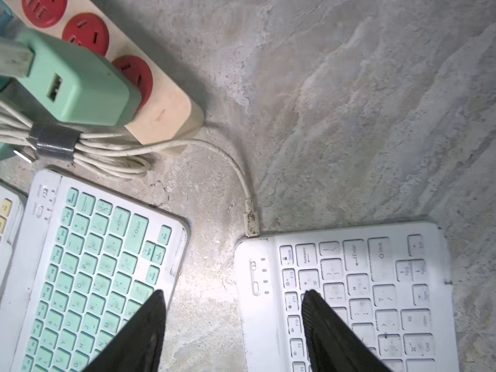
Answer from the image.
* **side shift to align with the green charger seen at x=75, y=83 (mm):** left: 74
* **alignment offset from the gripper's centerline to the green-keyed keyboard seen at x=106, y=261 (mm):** left: 108; down: 48
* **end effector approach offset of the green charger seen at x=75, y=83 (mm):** 44
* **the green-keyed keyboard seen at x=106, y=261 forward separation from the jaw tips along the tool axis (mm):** 70
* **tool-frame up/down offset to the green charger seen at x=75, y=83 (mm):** up: 83
